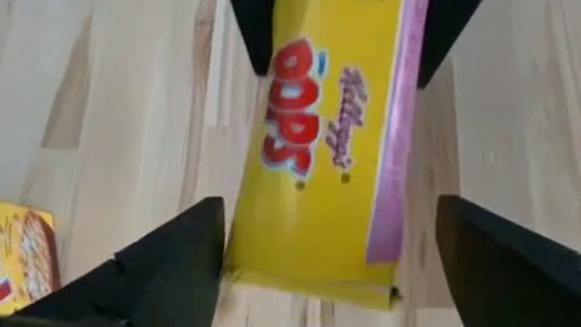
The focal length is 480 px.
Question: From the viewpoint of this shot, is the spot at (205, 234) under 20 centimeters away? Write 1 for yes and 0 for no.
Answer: 1

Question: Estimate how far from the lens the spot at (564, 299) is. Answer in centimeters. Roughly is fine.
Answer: 6 centimeters

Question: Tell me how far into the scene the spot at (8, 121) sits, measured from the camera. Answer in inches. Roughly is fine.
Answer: 15 inches

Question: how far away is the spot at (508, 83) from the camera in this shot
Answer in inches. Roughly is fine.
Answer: 13 inches

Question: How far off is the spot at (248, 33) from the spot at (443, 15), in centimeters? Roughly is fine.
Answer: 4 centimeters

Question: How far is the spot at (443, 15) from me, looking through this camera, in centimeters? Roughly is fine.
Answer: 9 centimeters

